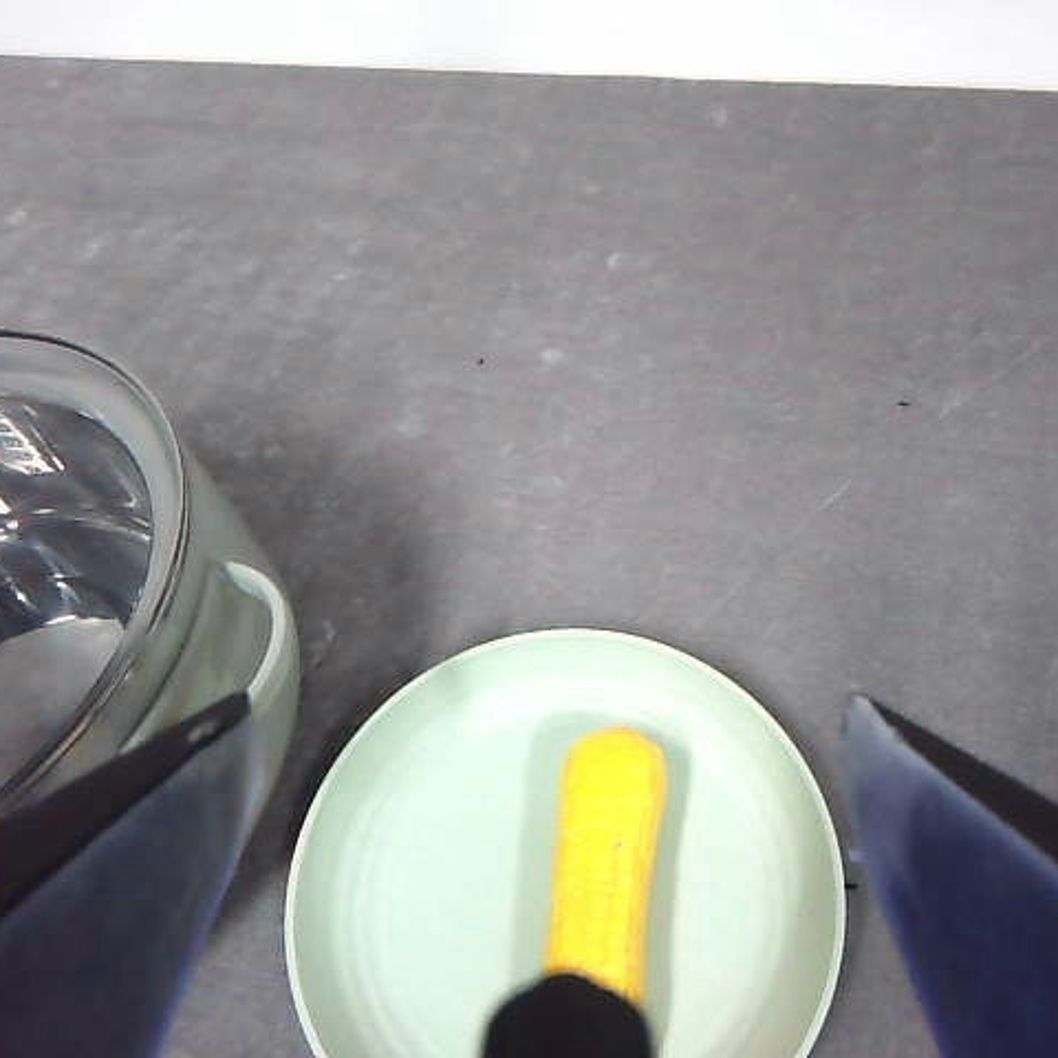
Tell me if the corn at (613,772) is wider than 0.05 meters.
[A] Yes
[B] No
B
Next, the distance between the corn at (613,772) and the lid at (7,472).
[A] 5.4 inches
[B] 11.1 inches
B
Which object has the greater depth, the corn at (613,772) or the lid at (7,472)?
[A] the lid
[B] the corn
A
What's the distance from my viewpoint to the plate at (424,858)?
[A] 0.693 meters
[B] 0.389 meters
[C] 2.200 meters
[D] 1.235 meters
B
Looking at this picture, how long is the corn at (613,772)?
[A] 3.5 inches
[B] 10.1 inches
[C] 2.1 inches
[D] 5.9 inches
A
